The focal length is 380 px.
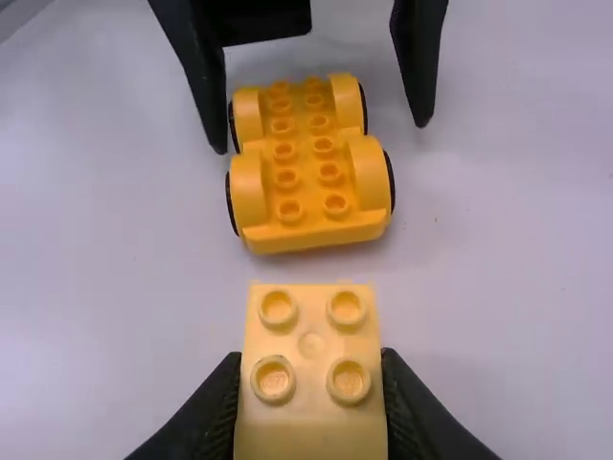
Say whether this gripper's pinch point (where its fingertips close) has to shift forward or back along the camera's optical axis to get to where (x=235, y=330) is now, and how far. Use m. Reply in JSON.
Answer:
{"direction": "forward", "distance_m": 0.036}

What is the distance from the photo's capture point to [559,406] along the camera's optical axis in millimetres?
106

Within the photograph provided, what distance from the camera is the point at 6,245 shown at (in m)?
0.17

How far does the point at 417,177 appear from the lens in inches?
6.59

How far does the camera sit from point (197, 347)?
0.421 feet

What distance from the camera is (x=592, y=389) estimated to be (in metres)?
0.11

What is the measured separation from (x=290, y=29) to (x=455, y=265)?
15.1cm

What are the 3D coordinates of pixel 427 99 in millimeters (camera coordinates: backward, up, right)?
(-158, 57, 51)

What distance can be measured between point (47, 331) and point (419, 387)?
0.14 meters

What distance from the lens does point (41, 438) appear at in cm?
11.5

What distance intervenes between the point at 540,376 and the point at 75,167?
22.6 centimetres

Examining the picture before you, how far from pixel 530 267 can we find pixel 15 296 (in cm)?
19.8

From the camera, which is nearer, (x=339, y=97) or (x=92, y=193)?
(x=339, y=97)

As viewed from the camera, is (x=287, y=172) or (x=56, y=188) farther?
(x=56, y=188)

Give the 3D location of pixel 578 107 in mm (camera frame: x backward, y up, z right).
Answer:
(-185, 63, 135)

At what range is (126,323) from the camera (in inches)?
5.39

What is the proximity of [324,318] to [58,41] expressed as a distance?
0.34 metres

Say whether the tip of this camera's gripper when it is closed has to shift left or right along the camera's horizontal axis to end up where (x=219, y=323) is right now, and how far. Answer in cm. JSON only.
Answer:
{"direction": "left", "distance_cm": 3.2}

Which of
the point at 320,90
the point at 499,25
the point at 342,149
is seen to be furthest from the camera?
the point at 499,25

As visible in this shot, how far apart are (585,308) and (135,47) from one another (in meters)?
0.32

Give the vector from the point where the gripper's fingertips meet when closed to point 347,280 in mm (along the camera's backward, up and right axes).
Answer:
(-44, 18, 14)

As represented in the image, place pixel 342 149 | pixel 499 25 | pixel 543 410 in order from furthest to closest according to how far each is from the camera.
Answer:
pixel 499 25
pixel 342 149
pixel 543 410

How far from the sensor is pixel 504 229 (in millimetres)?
145

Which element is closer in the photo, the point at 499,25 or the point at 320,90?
the point at 320,90

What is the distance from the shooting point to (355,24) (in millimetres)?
266

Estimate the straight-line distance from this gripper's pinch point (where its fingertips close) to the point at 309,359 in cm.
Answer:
1.2

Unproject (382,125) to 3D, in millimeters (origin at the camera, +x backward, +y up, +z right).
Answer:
(-192, 56, 38)
